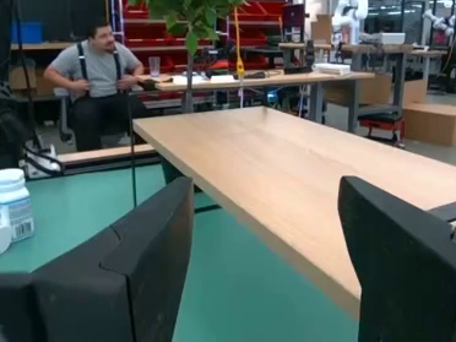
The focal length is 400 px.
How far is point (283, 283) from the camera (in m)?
0.413
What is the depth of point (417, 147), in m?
3.595
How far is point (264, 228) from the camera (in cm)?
23.1
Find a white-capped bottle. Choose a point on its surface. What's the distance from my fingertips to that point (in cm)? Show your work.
Where the fingertips would meet: pixel (265, 190), depth ≈ 10.9 cm
White-capped bottle: pixel (9, 194), depth ≈ 47.4 cm
Forward = object depth - fingertip depth = 47.4 - 10.9 = 36.5 cm
Right of the fingertips ≈ -27.2 cm
Down from the fingertips ≈ 6.8 cm
Straight-line distance = sqrt(forward^2 + right^2 + down^2) = sqrt(36.5^2 + (-27.2)^2 + 6.8^2) = 46.0 cm
